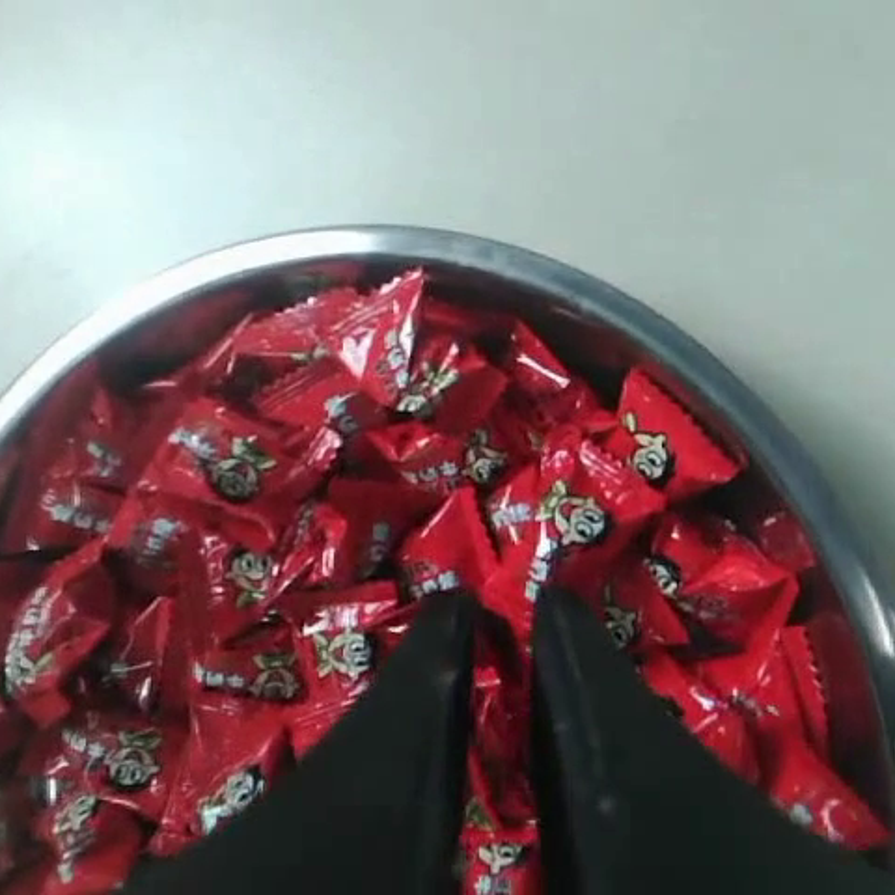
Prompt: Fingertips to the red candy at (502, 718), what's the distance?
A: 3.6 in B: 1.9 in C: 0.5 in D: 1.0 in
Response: A

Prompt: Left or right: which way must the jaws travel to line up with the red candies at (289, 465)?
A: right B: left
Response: B

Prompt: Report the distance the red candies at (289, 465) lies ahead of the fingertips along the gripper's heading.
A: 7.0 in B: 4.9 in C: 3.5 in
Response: C

